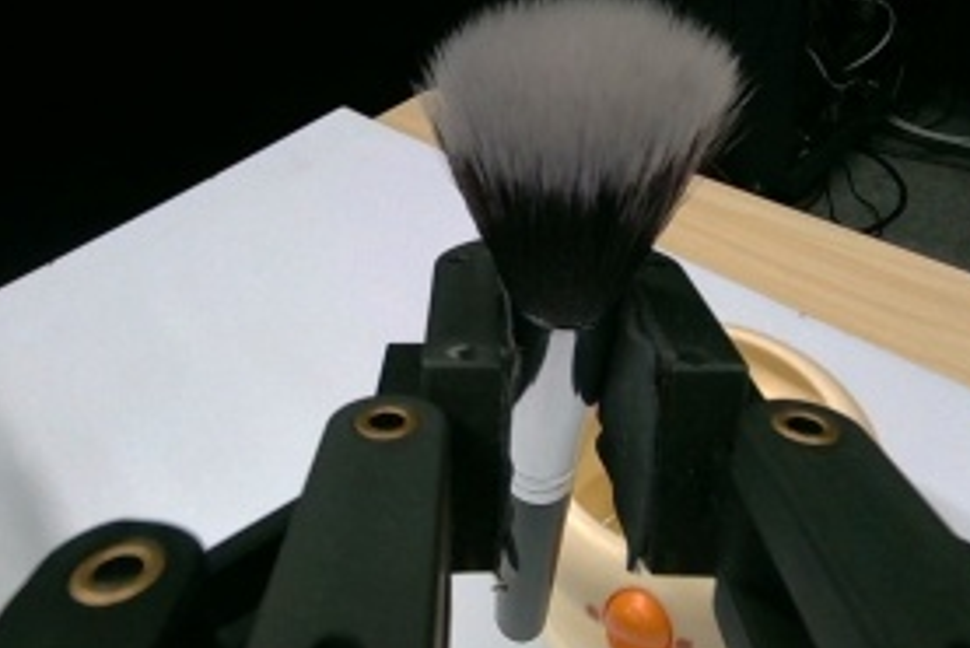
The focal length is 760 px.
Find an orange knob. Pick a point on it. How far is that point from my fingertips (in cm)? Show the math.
Where the fingertips would meet: pixel (535, 289), depth ≈ 11.2 cm
Orange knob: pixel (639, 621), depth ≈ 18.0 cm
Forward = object depth - fingertip depth = 18.0 - 11.2 = 6.8 cm
Right of the fingertips ≈ 3.0 cm
Down from the fingertips ≈ 8.3 cm
Total distance = sqrt(forward^2 + right^2 + down^2) = sqrt(6.8^2 + 3.0^2 + 8.3^2) = 11.1 cm
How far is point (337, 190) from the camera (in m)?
0.53
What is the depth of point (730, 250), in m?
0.44
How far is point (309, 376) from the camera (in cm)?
39.0
